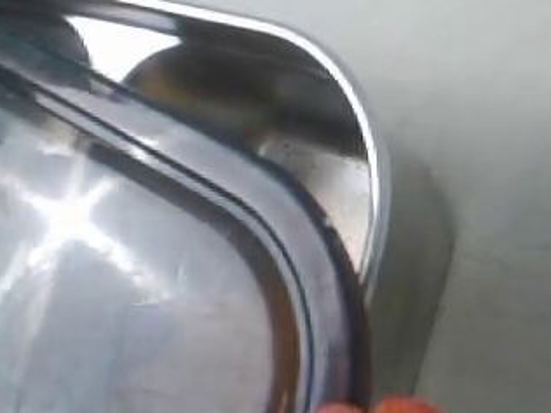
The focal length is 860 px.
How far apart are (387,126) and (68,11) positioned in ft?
0.264

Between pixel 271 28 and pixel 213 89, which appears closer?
pixel 271 28

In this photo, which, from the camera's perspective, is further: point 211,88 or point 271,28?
point 211,88

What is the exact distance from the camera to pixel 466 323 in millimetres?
199

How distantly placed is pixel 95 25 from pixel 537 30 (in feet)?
0.340

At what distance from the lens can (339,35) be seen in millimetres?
231

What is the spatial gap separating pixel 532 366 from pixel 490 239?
0.031 meters

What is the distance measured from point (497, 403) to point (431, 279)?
32mm

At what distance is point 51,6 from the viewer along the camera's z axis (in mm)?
214

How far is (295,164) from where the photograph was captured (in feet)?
0.743

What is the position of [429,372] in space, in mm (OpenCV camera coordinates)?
(37, 40, 201)

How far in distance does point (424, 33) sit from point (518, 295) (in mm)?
71

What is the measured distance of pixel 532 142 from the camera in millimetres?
196

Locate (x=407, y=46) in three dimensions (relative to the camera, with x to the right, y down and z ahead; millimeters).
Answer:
(34, -41, 218)

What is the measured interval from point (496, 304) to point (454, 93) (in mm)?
53

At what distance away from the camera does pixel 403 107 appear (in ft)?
0.711

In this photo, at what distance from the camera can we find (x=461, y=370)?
198 mm

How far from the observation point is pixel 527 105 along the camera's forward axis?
198mm

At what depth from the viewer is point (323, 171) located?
0.727ft

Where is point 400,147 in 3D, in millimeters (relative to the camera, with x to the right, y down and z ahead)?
(31, -15, 215)
